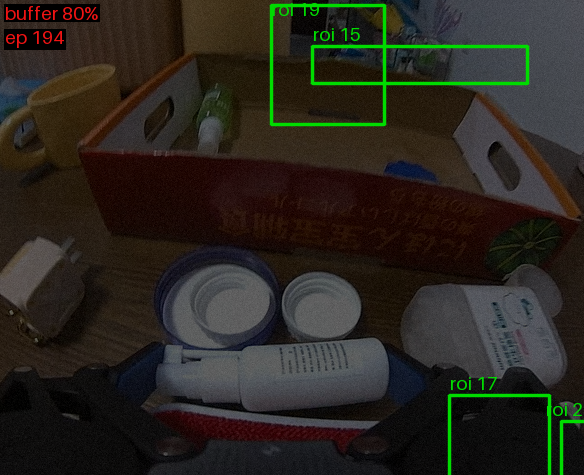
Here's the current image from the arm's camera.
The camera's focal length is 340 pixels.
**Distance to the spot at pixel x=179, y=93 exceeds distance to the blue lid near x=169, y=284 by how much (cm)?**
12.6 cm

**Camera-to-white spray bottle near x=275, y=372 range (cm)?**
12.3 cm

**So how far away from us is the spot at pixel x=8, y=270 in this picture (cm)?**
13.9 cm

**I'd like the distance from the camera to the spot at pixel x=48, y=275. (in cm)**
14.4 cm

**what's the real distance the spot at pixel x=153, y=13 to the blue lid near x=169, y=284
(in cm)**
34.2 cm

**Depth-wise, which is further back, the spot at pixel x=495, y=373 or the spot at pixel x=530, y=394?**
the spot at pixel x=495, y=373

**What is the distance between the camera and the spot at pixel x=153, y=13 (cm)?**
31.8 cm

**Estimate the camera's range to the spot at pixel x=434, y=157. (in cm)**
33.1 cm

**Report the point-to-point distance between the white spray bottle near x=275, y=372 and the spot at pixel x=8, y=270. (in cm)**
15.5 cm

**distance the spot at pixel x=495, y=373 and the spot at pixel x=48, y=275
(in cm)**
22.1 cm

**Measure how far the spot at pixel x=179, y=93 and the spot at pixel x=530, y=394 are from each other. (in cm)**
34.6 cm

